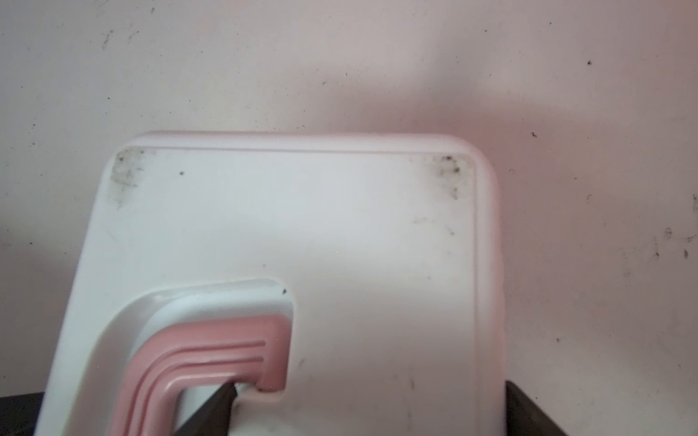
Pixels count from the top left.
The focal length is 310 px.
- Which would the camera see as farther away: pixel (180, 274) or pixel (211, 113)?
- pixel (211, 113)
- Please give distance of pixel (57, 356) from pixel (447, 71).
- 10.5 inches
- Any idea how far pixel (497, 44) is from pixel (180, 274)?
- 10.5 inches
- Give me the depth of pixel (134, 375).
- 3.5 inches
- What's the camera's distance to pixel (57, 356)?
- 3.7 inches
